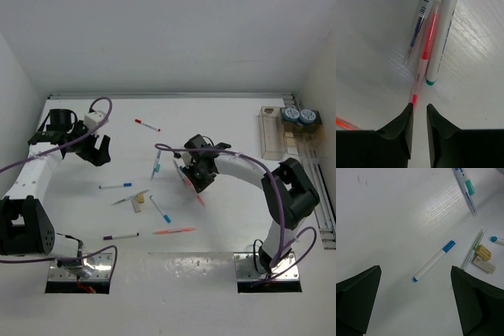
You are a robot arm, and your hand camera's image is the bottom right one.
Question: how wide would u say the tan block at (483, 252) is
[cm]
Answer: 2.3cm.

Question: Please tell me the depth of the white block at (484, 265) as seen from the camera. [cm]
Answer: 30.7cm.

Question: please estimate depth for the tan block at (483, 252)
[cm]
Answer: 29.4cm.

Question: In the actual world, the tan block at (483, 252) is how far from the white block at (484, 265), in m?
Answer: 0.033m.

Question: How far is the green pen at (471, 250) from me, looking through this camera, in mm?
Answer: 308mm.

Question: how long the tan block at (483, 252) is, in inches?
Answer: 1.4in.

